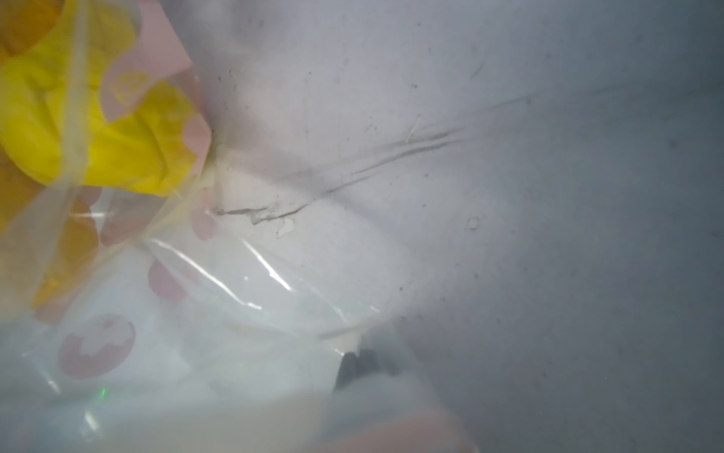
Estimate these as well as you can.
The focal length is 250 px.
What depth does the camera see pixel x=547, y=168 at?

Roughly 7.6 cm

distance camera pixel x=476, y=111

Roughly 8.2 cm

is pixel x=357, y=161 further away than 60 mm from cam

Yes

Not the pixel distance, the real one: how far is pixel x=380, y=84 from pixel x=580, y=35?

Roughly 5.9 cm

